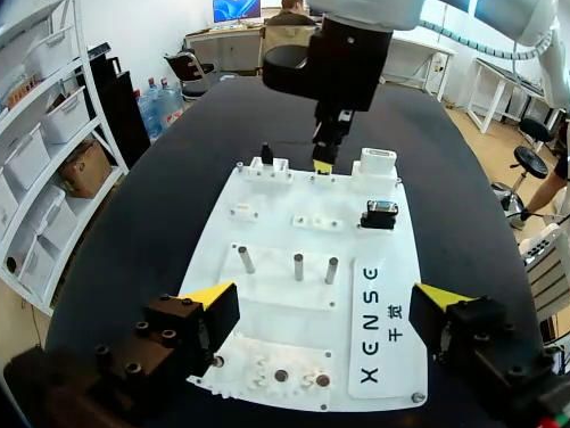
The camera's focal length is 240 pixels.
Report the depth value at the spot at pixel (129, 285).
Approx. 24.0 cm.
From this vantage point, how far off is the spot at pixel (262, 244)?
Approx. 27.0 cm.
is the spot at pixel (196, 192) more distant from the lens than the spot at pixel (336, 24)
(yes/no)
Yes.
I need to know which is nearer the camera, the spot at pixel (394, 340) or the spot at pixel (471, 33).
The spot at pixel (394, 340).
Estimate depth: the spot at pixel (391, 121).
Approx. 46.9 cm.
